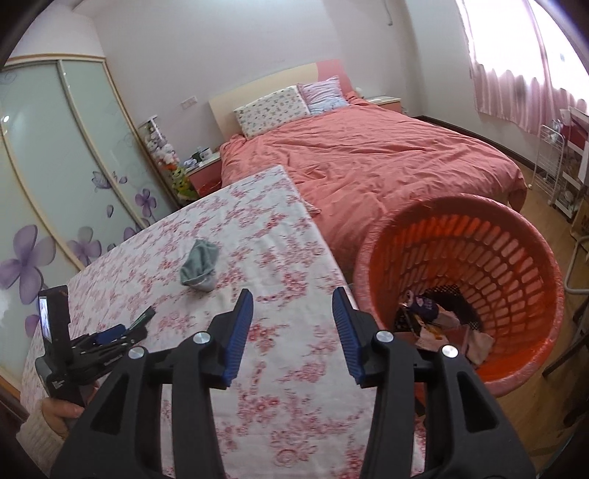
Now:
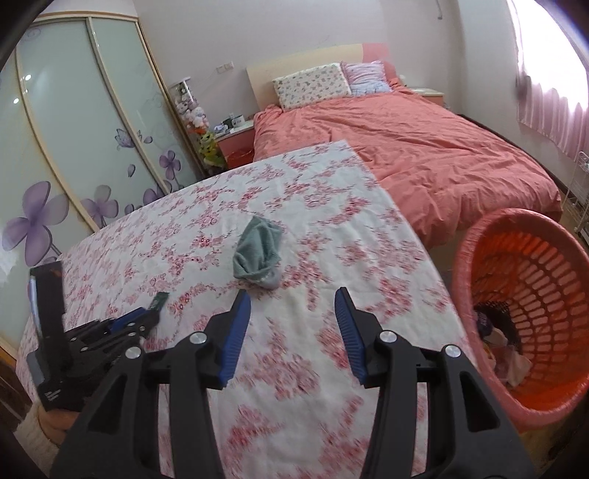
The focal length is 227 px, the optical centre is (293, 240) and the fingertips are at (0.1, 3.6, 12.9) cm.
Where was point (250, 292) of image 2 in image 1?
[196, 295]
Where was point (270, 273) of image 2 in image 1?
[206, 279]
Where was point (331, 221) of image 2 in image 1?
[255, 236]
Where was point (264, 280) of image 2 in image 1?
[200, 284]
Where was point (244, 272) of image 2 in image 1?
[186, 279]
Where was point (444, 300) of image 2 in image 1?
[337, 284]
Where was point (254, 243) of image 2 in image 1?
[194, 258]
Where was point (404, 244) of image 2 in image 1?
[308, 244]
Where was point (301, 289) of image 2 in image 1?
[228, 288]
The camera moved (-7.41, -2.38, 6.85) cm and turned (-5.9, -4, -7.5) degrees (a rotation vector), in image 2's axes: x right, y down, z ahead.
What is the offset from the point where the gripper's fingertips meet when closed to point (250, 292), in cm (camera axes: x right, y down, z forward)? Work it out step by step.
In image 1: (196, 295)
Lens distortion: too large to triangulate
Estimated depth ≈ 22.2 cm
Right of the camera ≈ -4.3 cm
Down from the camera ≈ 5.3 cm
Offset = (right, down, depth) − fingertips = (-4.3, 5.3, 22.2) − (0.1, 3.6, 12.9) = (-4.4, 1.7, 9.3) cm
If I closed now, would that point be between the fingertips? no
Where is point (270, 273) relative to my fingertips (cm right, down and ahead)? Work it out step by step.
In image 1: (206, 279)
Lens distortion: too large to triangulate
Estimated depth ≈ 21.4 cm
Right of the camera = (x − centre x) × depth ÷ focal length = (270 − 293) × 21.4 ÷ 227 = -2.2 cm
Down from the camera = (y − centre y) × depth ÷ focal length = (273 − 240) × 21.4 ÷ 227 = 3.1 cm
Offset = (right, down, depth) − fingertips = (-2.2, 3.1, 21.4) − (0.1, 3.6, 12.9) = (-2.3, -0.5, 8.5) cm
If I closed now, would that point be between the fingertips? no
